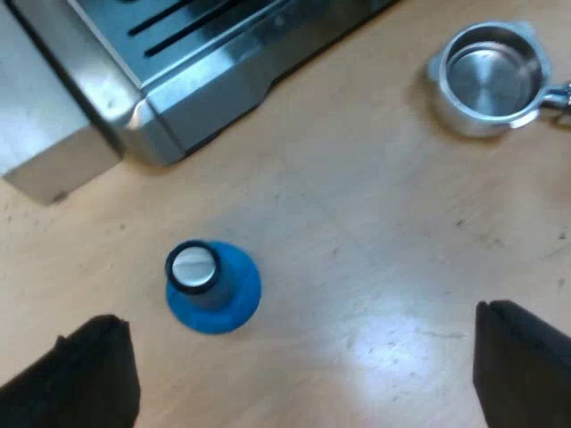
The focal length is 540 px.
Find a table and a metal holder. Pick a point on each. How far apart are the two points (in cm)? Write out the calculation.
Table: pixel (383, 241), depth ≈ 30.8 cm
Metal holder: pixel (492, 78), depth ≈ 31.6 cm
Difference across the image ≈ 11.4 cm
Depth difference = 31.6 - 30.8 = 0.8 cm
Total distance = sqrt(difference across the image^2 + depth difference^2) = sqrt(11.4^2 + 0.8^2) = 11.4 cm
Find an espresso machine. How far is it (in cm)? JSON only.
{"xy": [205, 63], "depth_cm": 27.7}
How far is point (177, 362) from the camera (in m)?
0.289
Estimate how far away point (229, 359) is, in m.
0.290
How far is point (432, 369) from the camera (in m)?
0.290
